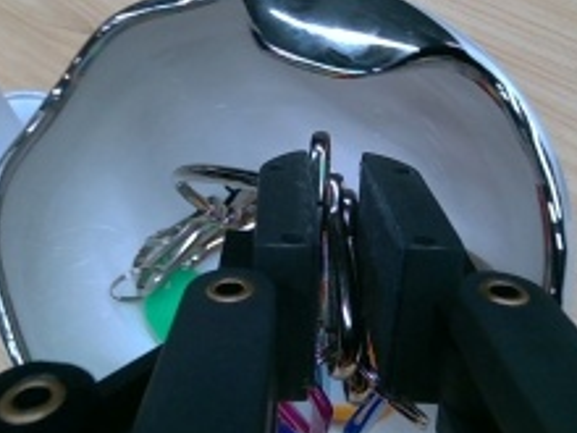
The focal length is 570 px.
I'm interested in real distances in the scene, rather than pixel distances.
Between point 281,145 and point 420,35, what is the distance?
76 millimetres

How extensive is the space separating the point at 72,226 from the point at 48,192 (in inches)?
0.53

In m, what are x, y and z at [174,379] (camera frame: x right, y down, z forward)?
(-0.012, 0.017, 0.059)

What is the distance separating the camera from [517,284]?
0.243ft

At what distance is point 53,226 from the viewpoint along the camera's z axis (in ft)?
0.500

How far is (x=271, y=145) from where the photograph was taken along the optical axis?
18.0 cm

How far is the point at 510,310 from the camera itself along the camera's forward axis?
6.9 centimetres

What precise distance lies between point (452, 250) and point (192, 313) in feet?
0.115

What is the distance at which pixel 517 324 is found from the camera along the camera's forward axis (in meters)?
0.067

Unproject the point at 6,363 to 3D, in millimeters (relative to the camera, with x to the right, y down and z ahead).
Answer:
(-101, 53, 207)

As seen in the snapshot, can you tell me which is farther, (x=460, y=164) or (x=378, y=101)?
(x=378, y=101)

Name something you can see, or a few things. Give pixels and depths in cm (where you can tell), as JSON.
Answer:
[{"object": "bowl", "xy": [127, 106], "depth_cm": 16.1}, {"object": "metal key ring", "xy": [321, 150]}]

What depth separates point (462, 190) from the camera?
14.1 centimetres

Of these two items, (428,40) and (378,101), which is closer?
(428,40)

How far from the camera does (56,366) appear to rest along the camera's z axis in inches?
2.53

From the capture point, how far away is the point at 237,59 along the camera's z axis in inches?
6.38

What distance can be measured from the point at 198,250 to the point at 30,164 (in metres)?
0.053

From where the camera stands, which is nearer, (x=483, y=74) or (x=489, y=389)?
(x=489, y=389)
